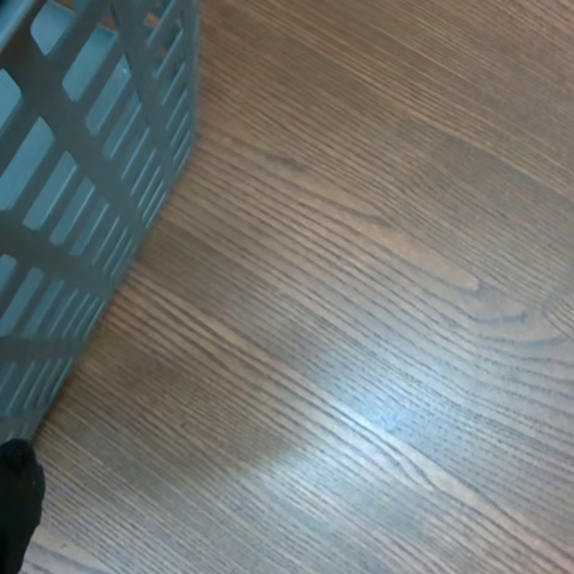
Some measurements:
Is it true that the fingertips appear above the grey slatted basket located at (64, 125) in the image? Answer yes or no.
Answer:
No.
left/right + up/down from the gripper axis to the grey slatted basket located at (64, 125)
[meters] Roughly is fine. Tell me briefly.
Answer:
Go 0.06 m to the left and 0.05 m up.
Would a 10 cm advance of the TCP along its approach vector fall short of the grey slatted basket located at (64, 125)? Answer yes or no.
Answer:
no
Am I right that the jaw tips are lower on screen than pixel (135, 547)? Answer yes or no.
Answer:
No.
